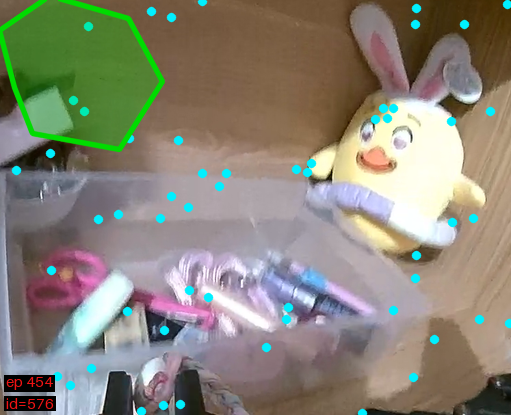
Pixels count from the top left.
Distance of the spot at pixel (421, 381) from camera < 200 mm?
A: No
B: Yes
A
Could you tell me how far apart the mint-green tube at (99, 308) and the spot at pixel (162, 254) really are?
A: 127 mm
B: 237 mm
A
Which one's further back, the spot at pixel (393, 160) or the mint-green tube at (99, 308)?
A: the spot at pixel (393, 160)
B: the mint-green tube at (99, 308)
A
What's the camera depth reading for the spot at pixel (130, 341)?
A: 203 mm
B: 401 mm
A
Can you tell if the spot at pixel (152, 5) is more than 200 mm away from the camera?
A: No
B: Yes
B
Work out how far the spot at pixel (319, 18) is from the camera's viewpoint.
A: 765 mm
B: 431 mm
B
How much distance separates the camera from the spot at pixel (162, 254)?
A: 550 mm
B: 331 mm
B
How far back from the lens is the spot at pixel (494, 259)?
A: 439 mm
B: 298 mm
A
